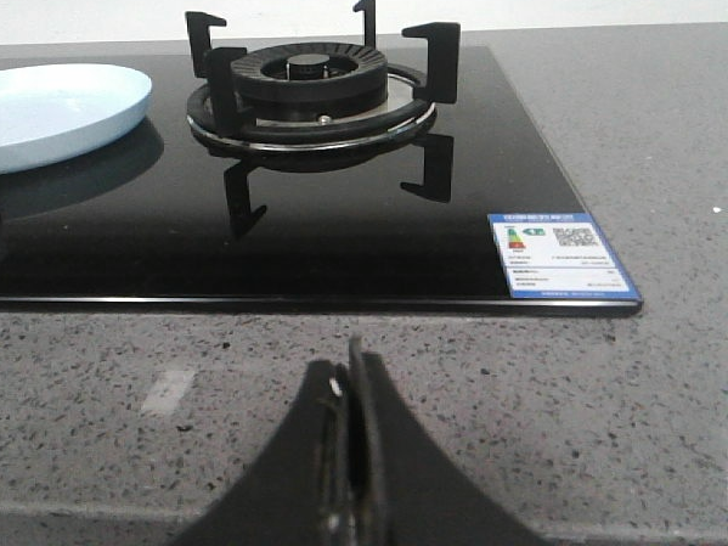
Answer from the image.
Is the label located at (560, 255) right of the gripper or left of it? right
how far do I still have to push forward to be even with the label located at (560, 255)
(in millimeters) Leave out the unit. 135
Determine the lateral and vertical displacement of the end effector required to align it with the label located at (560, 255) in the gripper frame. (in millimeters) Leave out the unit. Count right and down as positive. (90, 23)
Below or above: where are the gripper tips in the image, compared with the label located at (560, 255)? below
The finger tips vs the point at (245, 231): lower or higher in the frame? lower
